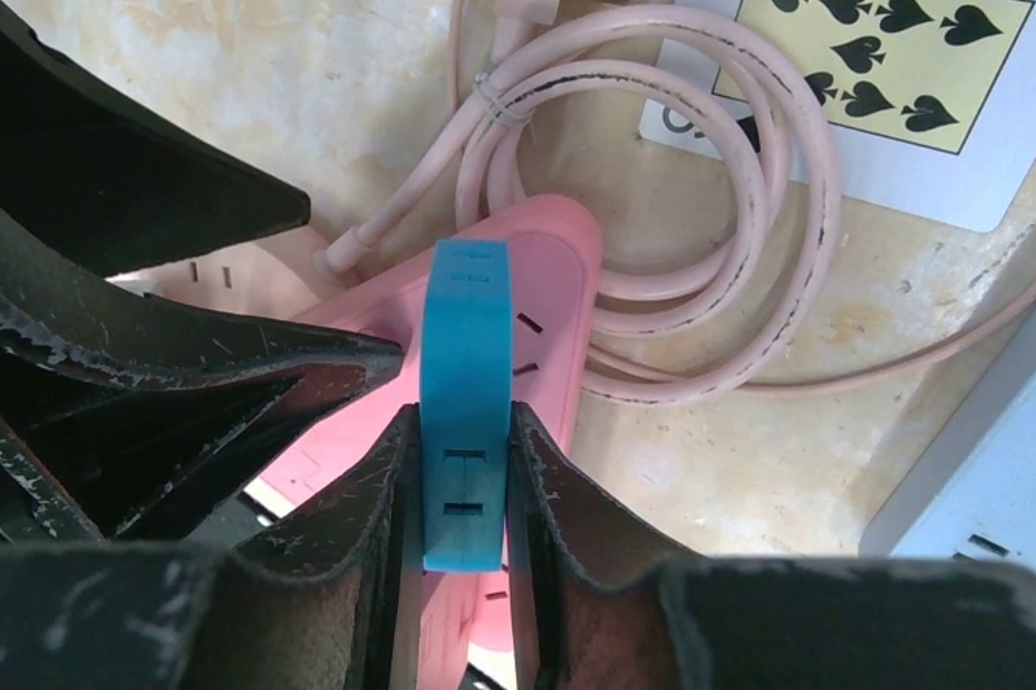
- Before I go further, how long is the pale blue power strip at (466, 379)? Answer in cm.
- about 6.8 cm
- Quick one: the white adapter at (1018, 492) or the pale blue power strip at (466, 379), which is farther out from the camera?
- the white adapter
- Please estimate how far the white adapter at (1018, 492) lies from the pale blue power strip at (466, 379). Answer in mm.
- about 127 mm
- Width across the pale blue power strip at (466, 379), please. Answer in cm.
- about 1.6 cm
